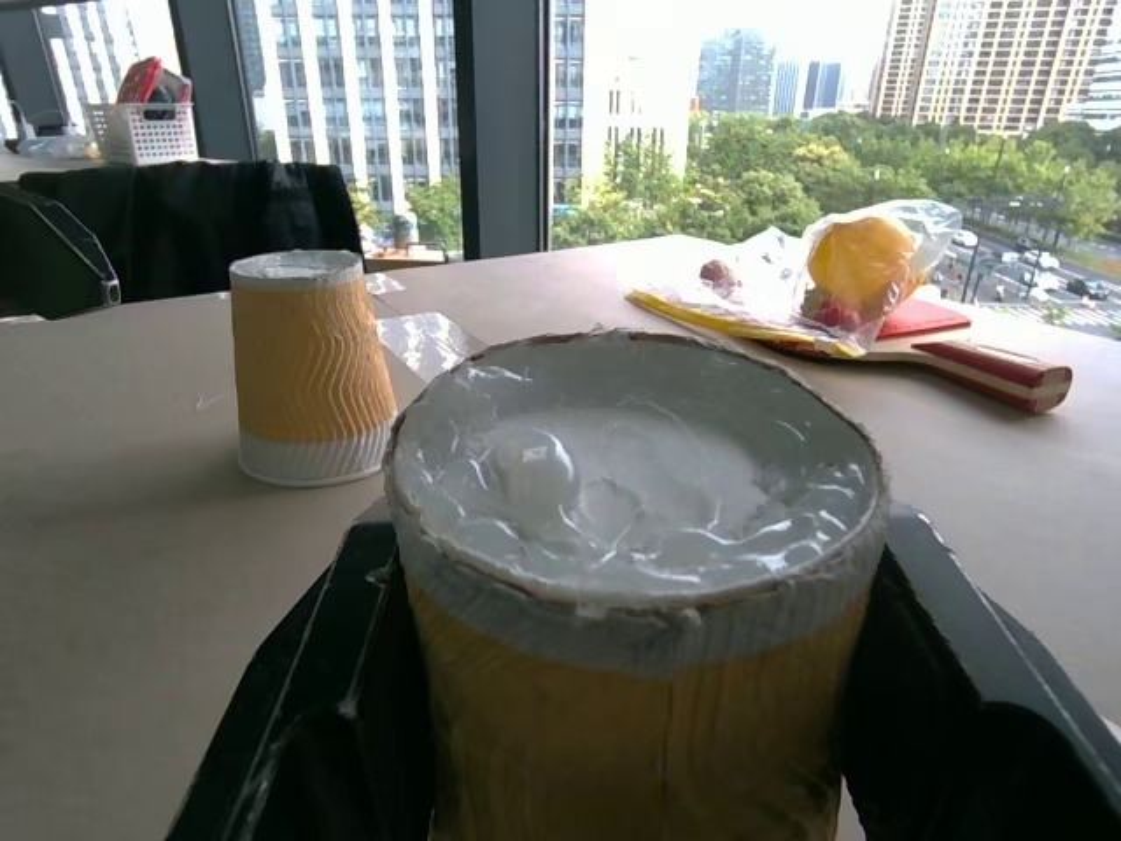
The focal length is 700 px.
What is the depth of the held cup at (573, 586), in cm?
6.5
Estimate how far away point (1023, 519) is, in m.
0.27
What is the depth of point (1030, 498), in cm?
28.8
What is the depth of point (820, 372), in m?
0.42
